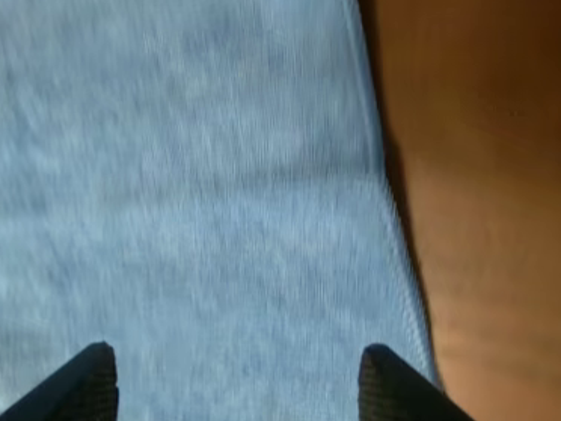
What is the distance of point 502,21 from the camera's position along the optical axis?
0.425ft

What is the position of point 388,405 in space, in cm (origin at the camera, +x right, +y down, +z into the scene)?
(1.7, 3.1, 7.9)

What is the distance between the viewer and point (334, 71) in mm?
148

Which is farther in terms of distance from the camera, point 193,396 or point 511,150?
point 193,396

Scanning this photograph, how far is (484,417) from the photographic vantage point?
6.09 inches

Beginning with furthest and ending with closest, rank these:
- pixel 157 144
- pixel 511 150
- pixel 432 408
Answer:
pixel 157 144 → pixel 511 150 → pixel 432 408

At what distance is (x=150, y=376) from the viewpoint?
0.204 metres

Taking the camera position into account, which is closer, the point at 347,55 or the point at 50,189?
the point at 347,55

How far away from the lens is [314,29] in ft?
0.482

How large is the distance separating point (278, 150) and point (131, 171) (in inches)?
2.45

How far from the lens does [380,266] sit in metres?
0.156

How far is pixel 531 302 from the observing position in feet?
0.467

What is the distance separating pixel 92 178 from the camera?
0.636ft

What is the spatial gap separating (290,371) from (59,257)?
0.114 m

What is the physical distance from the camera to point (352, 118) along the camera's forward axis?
5.88 inches

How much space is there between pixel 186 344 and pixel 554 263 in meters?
0.130

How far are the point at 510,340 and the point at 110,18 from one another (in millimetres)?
169

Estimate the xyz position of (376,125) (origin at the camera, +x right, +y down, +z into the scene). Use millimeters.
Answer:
(28, -25, 147)

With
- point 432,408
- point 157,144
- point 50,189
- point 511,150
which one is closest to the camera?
point 432,408

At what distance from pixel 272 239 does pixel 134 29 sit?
0.295ft

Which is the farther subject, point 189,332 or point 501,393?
point 189,332

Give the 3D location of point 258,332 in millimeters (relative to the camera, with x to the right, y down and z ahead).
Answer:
(-8, 44, 179)
